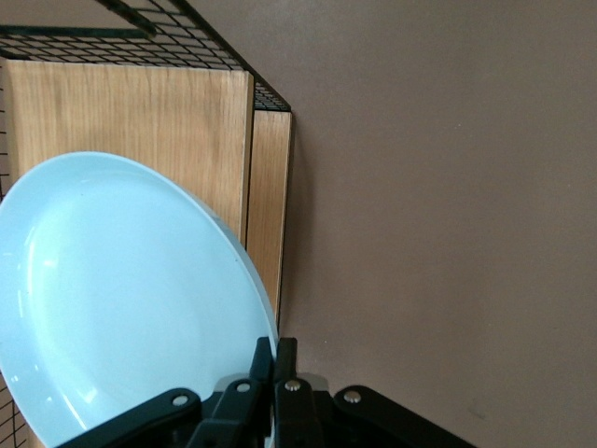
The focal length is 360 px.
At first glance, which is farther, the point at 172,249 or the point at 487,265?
the point at 487,265

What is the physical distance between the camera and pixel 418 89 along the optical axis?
335 millimetres

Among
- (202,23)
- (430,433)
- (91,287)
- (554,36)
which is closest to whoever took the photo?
(430,433)

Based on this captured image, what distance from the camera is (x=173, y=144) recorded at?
0.202 metres

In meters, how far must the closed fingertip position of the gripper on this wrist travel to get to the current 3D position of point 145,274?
0.071

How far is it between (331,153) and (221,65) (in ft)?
0.577

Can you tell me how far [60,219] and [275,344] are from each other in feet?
0.385

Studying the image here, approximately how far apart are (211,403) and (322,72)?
30.9 cm

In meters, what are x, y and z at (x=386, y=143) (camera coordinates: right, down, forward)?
(0.082, -0.079, 0.346)

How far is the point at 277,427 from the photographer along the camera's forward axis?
90 mm

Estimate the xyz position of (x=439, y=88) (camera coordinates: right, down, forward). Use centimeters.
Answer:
(12.9, -12.7, 33.2)

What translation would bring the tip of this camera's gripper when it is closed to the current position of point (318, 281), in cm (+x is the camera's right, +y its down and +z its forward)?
(2.9, -0.2, 20.7)

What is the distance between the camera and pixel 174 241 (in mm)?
155

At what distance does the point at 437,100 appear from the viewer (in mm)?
334

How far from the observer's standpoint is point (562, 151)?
1.073 ft

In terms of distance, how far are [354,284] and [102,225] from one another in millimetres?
259

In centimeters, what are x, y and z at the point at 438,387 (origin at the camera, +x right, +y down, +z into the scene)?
(14.2, 16.7, 37.0)

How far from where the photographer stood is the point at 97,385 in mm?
189

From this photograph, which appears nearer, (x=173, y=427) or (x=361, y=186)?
(x=173, y=427)

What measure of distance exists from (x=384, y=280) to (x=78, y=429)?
0.274 m

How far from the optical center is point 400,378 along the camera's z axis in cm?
37.4

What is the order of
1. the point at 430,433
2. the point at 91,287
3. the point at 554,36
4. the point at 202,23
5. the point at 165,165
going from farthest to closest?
the point at 554,36 → the point at 165,165 → the point at 91,287 → the point at 202,23 → the point at 430,433

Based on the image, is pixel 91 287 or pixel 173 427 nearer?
pixel 173 427

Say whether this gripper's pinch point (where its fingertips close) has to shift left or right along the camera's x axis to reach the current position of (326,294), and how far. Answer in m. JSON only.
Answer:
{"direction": "right", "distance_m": 0.038}

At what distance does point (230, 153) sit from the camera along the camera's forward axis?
197 mm

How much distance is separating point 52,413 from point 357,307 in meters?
0.263

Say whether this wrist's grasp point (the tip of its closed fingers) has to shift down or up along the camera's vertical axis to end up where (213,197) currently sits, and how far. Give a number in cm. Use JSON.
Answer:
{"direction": "up", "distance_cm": 7.5}
